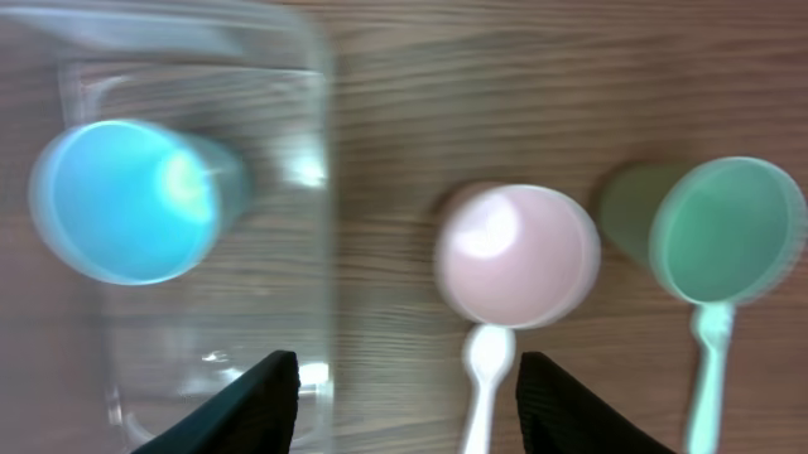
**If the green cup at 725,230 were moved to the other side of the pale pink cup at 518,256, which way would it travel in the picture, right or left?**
Left

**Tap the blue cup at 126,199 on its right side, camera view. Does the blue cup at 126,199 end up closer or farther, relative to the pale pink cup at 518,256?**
Farther

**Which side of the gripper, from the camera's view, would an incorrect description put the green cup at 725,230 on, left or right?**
Left

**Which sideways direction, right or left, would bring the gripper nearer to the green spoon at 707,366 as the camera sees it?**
Right

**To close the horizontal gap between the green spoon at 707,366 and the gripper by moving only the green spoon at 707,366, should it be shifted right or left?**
Left

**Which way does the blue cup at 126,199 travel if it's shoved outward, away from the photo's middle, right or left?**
Left

